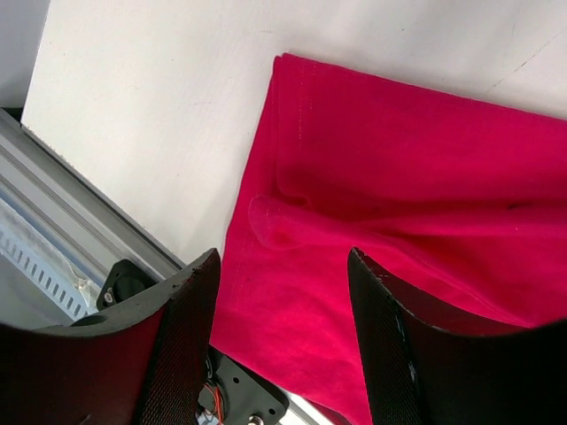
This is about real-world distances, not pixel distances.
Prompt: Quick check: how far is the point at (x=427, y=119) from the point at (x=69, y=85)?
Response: 11.4 in.

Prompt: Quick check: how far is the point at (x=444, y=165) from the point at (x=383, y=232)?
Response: 2.1 in.

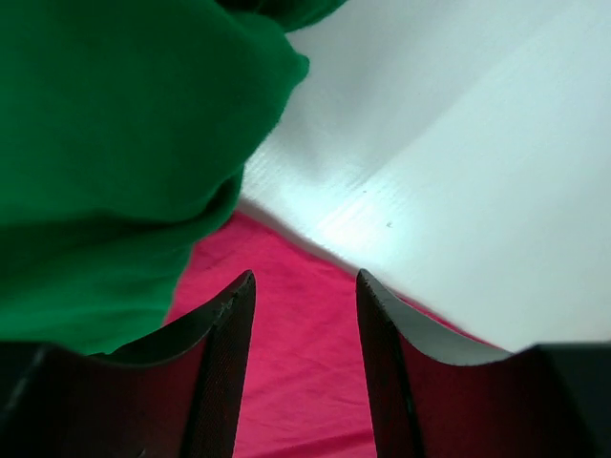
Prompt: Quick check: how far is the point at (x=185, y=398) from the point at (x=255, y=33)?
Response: 3.5 in.

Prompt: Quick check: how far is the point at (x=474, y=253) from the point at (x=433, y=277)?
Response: 1.1 in.

